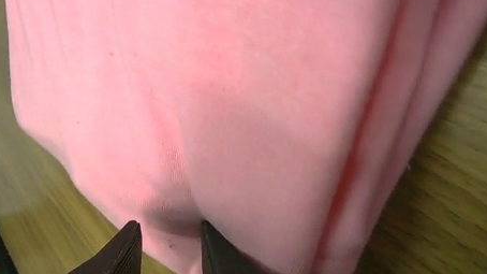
Does the pink cloth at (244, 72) appear on the left or right relative to the tool tip? Use a full sentence.
Answer: Aligning the TCP with the pink cloth requires a shift to the right.
How far past the fingertips, in the pointing direction, is the pink cloth? Use a full sentence.
Answer: Along the tool axis, the pink cloth sits beyond the tool tip by 0.007 m.
